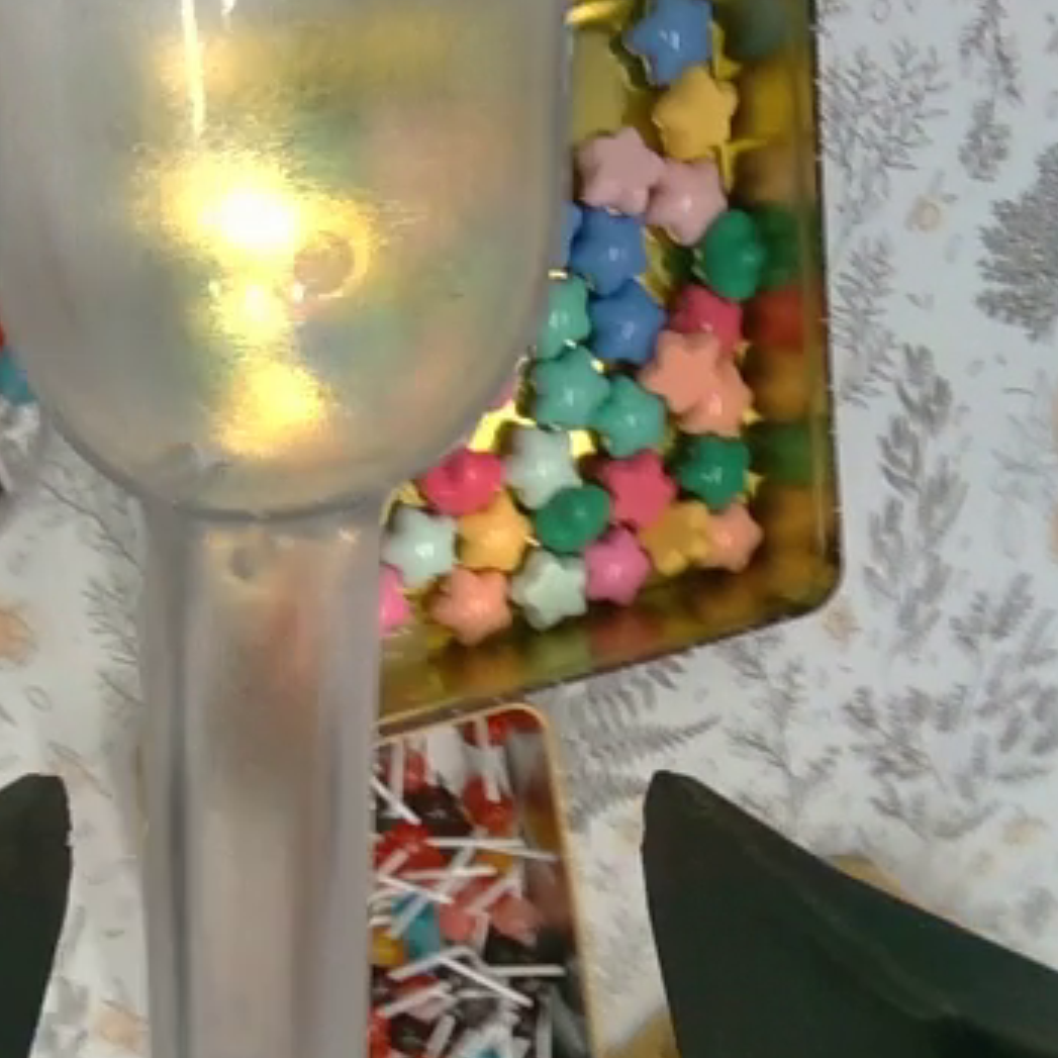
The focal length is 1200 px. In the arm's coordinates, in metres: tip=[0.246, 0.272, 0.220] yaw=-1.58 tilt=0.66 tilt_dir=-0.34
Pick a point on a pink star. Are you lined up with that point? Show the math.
Pink star: pixel (619, 168)
Spot straight below the gripper: (357, 803)
Offset right in the picture ≈ 0.114 m
Offset up in the picture ≈ 0.102 m
Picture right, in the arm's axes = (cos(yaw), sin(yaw)) = (cos(-1.58), sin(-1.58)) = (-0.009, -1.000)
Picture up, in the arm's axes = (-sin(yaw), cos(yaw)) = (1.000, -0.009)
Move = offset right × picture right + offset up × picture up = 0.114 × (-0.009, -1.000) + 0.102 × (1.000, -0.009) = (0.101, -0.115) m
New position = tip + move = (0.246, 0.272) + (0.101, -0.115) = (0.347, 0.157) m
Length of the move = √(0.101² + (-0.115)²) = 0.153 m
Lined up (within 0.02 m)? 0.153 ≥ 0.02, so no
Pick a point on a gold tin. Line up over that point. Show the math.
Gold tin: pixel (431, 674)
Spot straight below the gripper: (357, 803)
Offset right in the picture ≈ 0.066 m
Offset up in the picture ≈ -0.037 m (measured parallel to the ground, though from here the point appears above the landing spot)
Picture right, in the arm's axes = (cos(yaw), sin(yaw)) = (cos(-1.58), sin(-1.58)) = (-0.009, -1.000)
Picture up, in the arm's axes = (-sin(yaw), cos(yaw)) = (1.000, -0.009)
Move = offset right × picture right + offset up × picture up = 0.066 × (-0.009, -1.000) + (-0.037) × (1.000, -0.009) = (-0.038, -0.066) m
New position = tip + move = (0.246, 0.272) + (-0.038, -0.066) = (0.208, 0.206) m
Length of the move = √((-0.038)² + (-0.066)²) = 0.076 m
Lined up to begin with (within 0.02 m)? 0.076 ≥ 0.02, so no
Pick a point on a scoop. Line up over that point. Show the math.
Scoop: pixel (277, 134)
Spot straight below the gripper: (357, 803)
Offset right in the picture ≈ -0.012 m
Offset up in the picture ≈ 0.075 m
Picture right, in the arm's axes = (cos(yaw), sin(yaw)) = (cos(-1.58), sin(-1.58)) = (-0.009, -1.000)
Picture up, in the arm's axes = (-sin(yaw), cos(yaw)) = (1.000, -0.009)
Move = offset right × picture right + offset up × picture up = -0.012 × (-0.009, -1.000) + 0.075 × (1.000, -0.009) = (0.075, 0.011) m
New position = tip + move = (0.246, 0.272) + (0.075, 0.011) = (0.321, 0.283) m
Length of the move = √(0.075² + 0.011²) = 0.076 m
Lined up to begin with (within 0.02 m)? 0.076 ≥ 0.02, so no
